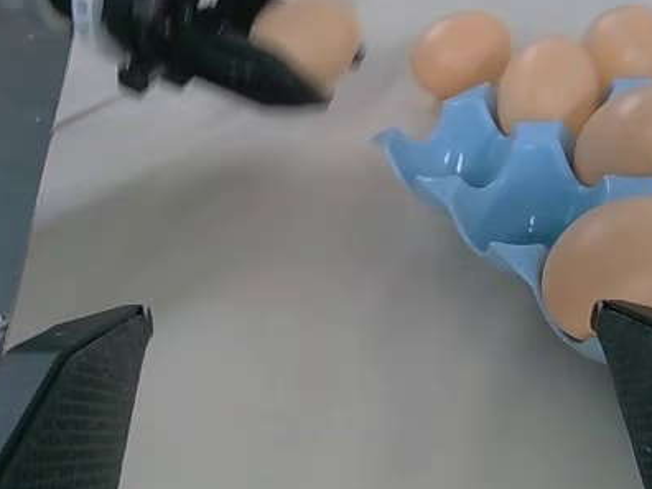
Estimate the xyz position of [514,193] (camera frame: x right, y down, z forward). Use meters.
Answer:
(0.069, -0.019, 0.237)

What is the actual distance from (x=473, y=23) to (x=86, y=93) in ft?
0.771

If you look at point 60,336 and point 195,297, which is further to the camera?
point 195,297

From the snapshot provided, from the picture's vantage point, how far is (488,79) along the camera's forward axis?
315 millimetres

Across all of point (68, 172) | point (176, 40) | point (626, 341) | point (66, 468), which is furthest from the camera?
point (68, 172)

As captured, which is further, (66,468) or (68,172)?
(68,172)

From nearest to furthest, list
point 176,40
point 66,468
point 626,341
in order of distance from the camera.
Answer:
point 66,468, point 626,341, point 176,40

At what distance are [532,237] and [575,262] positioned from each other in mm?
52

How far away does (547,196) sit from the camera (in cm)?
23.4

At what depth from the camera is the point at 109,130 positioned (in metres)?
0.363

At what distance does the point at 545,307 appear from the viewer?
188mm

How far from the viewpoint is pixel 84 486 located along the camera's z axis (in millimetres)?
74

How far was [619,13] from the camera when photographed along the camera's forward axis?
0.919 ft

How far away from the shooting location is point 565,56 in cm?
26.5

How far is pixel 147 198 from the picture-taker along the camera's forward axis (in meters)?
0.313

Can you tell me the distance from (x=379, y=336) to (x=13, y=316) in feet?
0.530

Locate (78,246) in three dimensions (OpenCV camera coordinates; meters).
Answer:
(-0.113, 0.001, 0.298)

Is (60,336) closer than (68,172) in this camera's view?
Yes

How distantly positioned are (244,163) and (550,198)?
0.488ft

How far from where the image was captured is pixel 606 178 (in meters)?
0.210

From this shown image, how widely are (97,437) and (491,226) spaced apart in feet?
0.595

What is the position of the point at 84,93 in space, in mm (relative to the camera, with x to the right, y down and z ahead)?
(-148, -93, 404)
